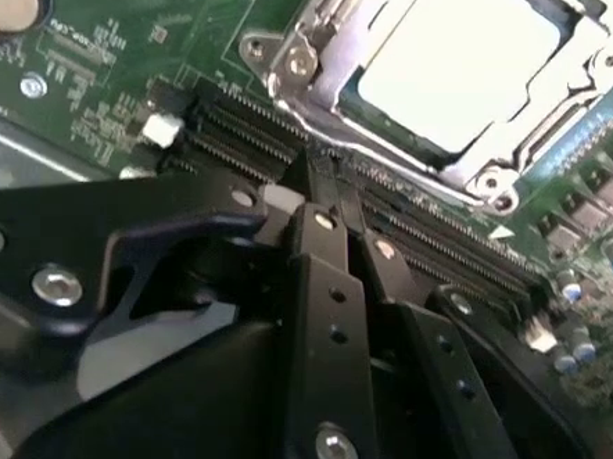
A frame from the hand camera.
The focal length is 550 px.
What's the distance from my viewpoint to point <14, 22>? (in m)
About 0.146 m.
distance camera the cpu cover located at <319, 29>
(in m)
About 0.146 m.
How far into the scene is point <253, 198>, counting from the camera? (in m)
About 0.113 m.
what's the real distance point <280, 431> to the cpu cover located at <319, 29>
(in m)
About 0.113 m.
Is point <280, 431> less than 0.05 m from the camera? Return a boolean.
False
